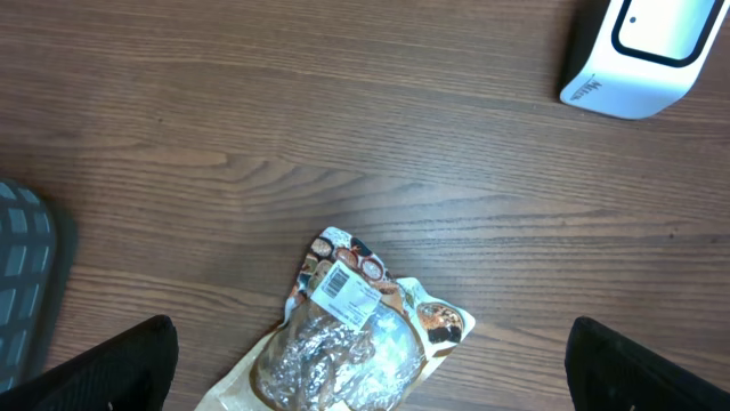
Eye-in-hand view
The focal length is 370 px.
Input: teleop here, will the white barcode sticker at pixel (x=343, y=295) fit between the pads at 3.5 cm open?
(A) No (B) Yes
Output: (A) No
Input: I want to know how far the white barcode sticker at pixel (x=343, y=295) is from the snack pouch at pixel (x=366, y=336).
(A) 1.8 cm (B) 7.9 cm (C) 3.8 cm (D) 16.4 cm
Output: (C) 3.8 cm
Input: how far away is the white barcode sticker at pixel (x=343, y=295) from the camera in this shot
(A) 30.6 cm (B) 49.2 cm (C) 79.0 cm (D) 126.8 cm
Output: (A) 30.6 cm
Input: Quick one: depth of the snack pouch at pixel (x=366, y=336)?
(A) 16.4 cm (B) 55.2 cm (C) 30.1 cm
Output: (C) 30.1 cm
